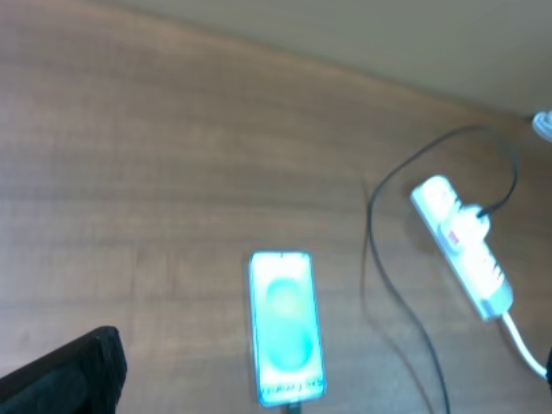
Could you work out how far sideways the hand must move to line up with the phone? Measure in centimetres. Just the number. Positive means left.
+5.3
